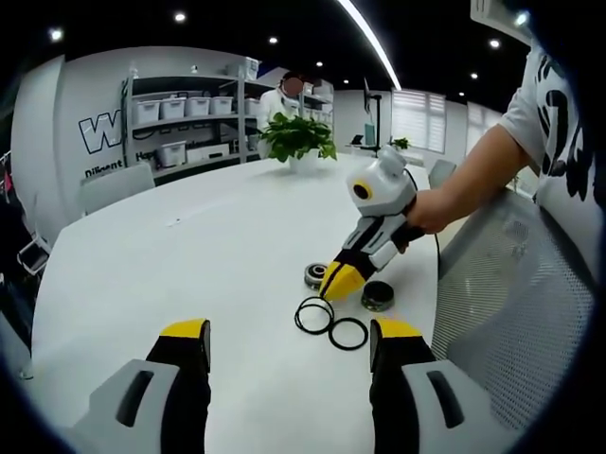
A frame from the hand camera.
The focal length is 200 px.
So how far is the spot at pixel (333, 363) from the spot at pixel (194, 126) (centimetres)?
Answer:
303.5 centimetres
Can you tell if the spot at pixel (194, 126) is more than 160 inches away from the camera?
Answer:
No
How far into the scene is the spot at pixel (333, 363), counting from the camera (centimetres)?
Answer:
16.9 centimetres
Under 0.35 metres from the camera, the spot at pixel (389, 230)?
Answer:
Yes
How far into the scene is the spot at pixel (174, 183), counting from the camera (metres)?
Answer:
0.880 metres
